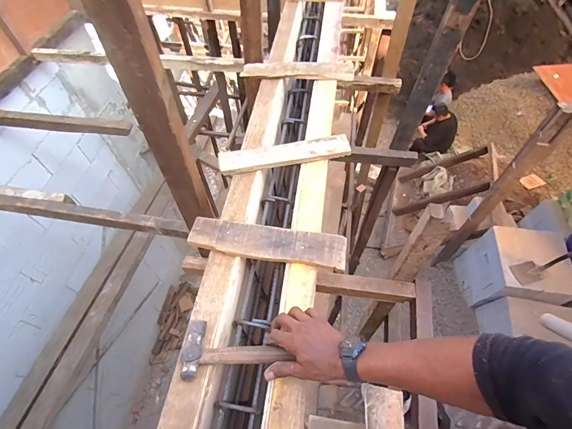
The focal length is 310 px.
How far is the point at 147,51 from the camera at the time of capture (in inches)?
20.20

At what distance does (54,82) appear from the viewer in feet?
6.17

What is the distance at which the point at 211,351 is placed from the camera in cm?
54.0

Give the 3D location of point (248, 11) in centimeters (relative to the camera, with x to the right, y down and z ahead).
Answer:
(-11.2, -61.2, 94.8)

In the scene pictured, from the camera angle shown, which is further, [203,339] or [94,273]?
[94,273]

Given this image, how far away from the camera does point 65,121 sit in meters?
1.45

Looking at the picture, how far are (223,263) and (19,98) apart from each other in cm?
175.8

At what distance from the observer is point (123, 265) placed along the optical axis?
1.99m

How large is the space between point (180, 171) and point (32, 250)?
5.674ft

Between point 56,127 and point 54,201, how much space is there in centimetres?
55.2

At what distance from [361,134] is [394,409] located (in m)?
2.28

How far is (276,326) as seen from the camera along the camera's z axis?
547 mm

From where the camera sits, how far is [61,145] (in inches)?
78.29

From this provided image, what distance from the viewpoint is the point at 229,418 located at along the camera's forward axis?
67.7 cm

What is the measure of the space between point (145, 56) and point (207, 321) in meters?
0.47

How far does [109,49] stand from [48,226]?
1898mm

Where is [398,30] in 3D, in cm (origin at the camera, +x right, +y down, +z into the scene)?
(51.4, -84.4, 144.2)

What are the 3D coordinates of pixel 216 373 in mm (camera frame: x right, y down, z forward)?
(-124, 284, 561)

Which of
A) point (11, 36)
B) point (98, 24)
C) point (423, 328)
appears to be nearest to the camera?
point (98, 24)

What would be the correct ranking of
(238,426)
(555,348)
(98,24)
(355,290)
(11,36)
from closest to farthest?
(555,348), (98,24), (238,426), (355,290), (11,36)

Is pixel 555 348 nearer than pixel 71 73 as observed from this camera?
Yes

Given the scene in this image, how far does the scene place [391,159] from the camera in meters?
1.32

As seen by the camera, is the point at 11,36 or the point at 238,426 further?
the point at 11,36
